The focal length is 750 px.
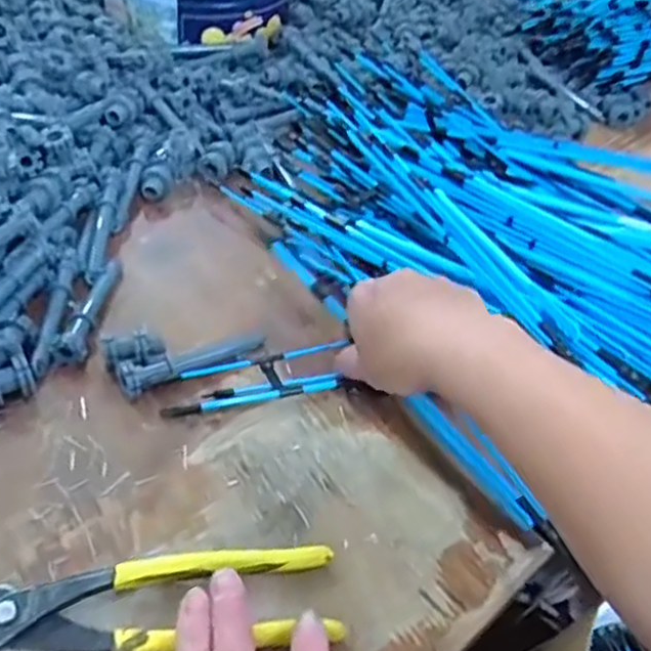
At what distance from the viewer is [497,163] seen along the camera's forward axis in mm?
627

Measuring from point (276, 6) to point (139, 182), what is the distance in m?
0.290

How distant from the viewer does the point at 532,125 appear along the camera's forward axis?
71.0 centimetres

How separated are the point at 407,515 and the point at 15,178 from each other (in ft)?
1.116

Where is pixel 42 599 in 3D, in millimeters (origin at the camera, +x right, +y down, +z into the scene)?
(-129, 125, 343)

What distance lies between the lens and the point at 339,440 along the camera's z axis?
0.444 m

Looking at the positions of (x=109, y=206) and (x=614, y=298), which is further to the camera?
(x=109, y=206)

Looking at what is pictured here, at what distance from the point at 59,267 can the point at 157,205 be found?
0.362 ft

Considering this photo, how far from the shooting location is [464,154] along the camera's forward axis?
0.635m

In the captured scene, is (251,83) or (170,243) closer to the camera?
(170,243)

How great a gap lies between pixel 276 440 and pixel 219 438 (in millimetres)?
33

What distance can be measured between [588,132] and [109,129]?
0.462m

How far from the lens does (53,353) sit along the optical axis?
45.0 centimetres

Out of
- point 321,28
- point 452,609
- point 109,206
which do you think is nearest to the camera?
point 452,609

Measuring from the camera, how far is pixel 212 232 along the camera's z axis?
555 millimetres

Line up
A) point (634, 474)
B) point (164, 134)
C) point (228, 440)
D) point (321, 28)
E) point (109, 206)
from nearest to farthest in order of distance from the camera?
point (634, 474) < point (228, 440) < point (109, 206) < point (164, 134) < point (321, 28)

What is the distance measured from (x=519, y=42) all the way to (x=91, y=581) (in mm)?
742

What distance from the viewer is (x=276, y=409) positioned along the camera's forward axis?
45.1 centimetres

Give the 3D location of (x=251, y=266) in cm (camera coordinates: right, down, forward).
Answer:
(-5.3, -4.2, 53.6)

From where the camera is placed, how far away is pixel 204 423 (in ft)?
1.442

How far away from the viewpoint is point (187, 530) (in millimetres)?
388

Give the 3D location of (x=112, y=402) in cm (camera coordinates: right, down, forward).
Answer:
(-12.5, 4.5, 43.8)

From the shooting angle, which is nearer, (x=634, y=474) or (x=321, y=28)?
(x=634, y=474)
